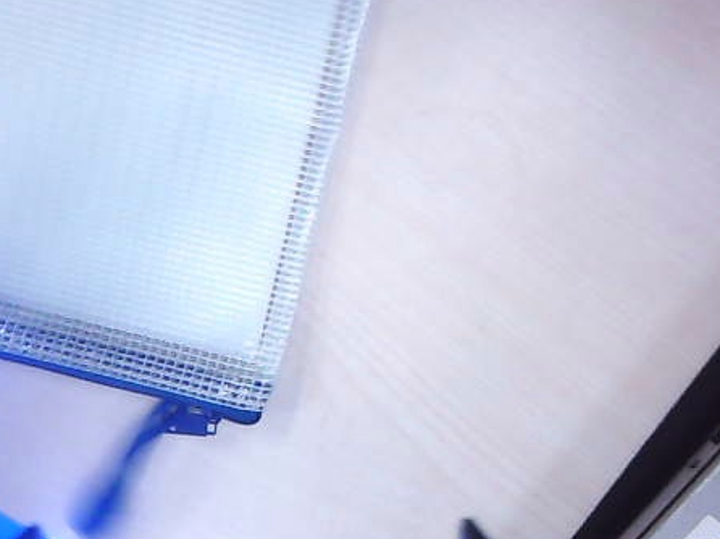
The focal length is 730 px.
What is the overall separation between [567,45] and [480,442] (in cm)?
14.0

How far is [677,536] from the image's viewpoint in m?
0.25

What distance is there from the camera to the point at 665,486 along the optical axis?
10.21 inches

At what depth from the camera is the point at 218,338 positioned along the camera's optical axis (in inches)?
10.11

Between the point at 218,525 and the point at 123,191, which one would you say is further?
the point at 218,525

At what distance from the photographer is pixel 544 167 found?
251 millimetres

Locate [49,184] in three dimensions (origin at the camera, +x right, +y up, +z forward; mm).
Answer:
(-105, 29, 245)

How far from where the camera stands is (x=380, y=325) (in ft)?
0.85

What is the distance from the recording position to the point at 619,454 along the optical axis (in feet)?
0.89

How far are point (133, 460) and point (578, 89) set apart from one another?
0.664ft

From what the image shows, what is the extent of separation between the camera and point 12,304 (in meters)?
0.25

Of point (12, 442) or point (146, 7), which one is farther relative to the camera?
point (12, 442)

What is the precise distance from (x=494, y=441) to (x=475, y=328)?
4.2 cm

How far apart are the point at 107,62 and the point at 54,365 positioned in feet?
0.34

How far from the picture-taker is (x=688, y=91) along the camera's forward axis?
24.8 cm

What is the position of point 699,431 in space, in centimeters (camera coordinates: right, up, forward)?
(11.6, -5.5, 25.9)

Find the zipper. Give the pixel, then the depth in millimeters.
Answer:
[189, 422], 261 millimeters
